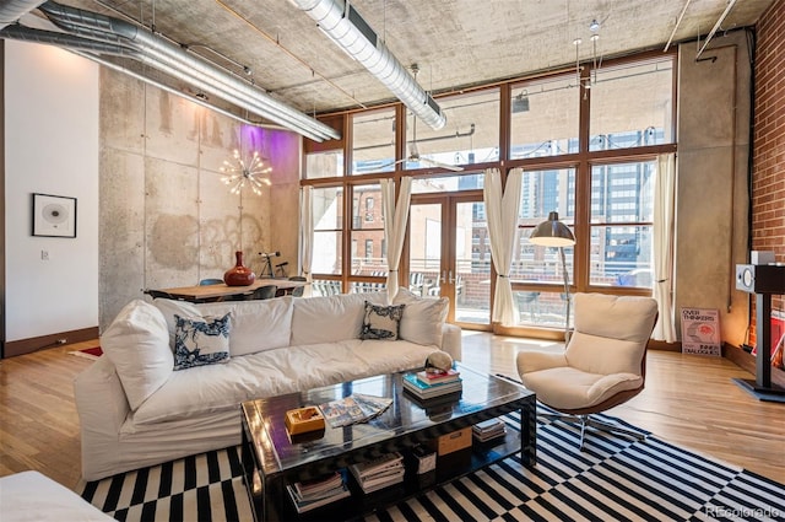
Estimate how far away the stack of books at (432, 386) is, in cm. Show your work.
Opposite edges: (403, 386), (462, 385)
Actual size ≈ 36.3 cm
Size in pixels = √((462 - 403)² + (386 - 385)²) = 59 px
Focal length ≈ 380 px
Depth = focal length · actual size / size in pixels = 380 · 36.3 / 59 = 233.8 cm
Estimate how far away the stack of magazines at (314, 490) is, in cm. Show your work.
Opposite edges: (290, 500), (345, 482)
Actual size ≈ 27.1 cm
Size in pixels = √((345 - 290)² + (500 - 482)²) = 58 px
Depth = focal length · actual size / size in pixels = 380 · 27.1 / 58 = 177.6 cm
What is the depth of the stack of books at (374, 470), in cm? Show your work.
Opposite edges: (356, 480), (404, 465)
Actual size ≈ 25.5 cm
Size in pixels = √((404 - 356)² + (480 - 465)²) = 50 px
Depth = focal length · actual size / size in pixels = 380 · 25.5 / 50 = 193.8 cm
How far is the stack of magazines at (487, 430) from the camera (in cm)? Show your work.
Opposite edges: (472, 435), (505, 425)
Actual size ≈ 21.5 cm
Size in pixels = √((505 - 472)² + (435 - 425)²) = 34 px
Depth = focal length · actual size / size in pixels = 380 · 21.5 / 34 = 240.3 cm
